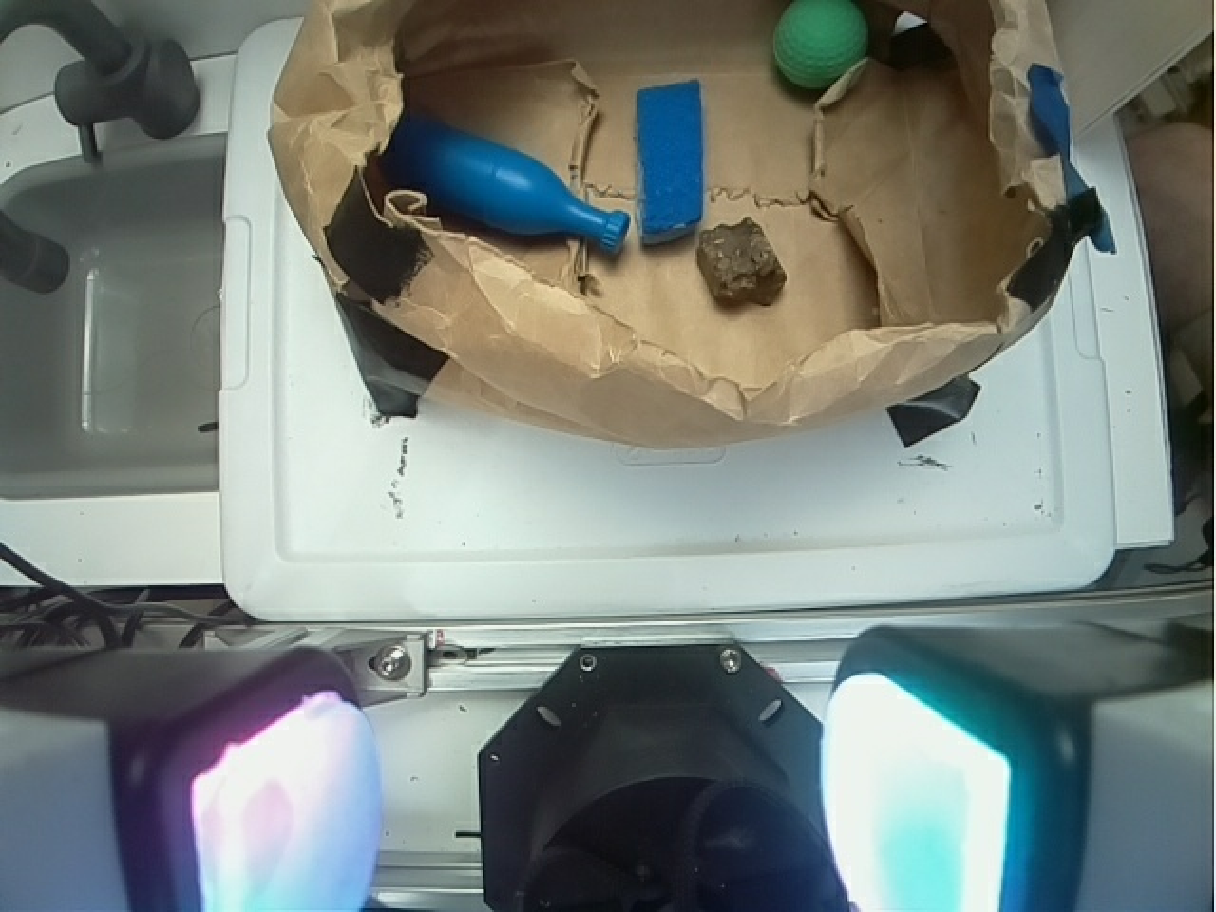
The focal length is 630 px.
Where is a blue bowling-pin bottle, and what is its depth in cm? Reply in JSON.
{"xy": [496, 183], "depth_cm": 25.9}
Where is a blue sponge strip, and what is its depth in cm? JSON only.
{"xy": [669, 135], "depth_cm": 26.3}
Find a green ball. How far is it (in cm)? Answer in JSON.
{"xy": [823, 42], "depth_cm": 25.5}
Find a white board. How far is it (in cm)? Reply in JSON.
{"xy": [665, 523], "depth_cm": 27.2}
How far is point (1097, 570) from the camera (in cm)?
26.8
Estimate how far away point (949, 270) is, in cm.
26.9
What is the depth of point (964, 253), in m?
0.263
